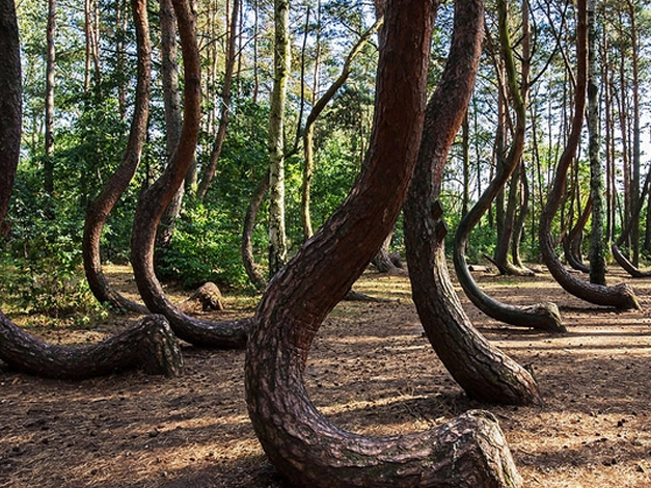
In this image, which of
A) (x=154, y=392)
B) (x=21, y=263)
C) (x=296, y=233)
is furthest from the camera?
(x=296, y=233)

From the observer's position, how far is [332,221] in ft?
9.70

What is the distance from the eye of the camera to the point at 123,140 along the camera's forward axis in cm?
1456

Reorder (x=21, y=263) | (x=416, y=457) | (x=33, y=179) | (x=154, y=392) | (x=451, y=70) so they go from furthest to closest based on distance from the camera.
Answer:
(x=33, y=179) > (x=21, y=263) > (x=154, y=392) > (x=451, y=70) > (x=416, y=457)

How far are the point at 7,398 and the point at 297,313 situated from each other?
3.34 metres

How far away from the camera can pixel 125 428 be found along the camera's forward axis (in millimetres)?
4268

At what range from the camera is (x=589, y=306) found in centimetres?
993

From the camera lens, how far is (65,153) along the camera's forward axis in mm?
14626

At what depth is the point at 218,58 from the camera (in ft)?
91.9

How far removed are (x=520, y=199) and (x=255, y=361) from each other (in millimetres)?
16559

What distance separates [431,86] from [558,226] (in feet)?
74.7

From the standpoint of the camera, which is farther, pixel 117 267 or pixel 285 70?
pixel 117 267

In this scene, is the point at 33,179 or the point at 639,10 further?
the point at 639,10

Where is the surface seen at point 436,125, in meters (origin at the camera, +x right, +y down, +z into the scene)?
(0.84, -0.89, 4.24)

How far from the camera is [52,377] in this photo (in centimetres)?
568

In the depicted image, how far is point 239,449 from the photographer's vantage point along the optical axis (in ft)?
11.9

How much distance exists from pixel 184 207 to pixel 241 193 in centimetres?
133

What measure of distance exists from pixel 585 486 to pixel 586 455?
0.45m

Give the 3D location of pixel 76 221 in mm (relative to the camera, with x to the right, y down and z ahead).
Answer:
(-3668, -342, 9178)

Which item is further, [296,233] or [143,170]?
[296,233]

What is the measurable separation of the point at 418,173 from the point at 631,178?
24751 mm

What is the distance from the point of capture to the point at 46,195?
10.1m

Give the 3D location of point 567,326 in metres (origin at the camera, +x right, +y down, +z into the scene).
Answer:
(3.47, 1.18, 7.91)
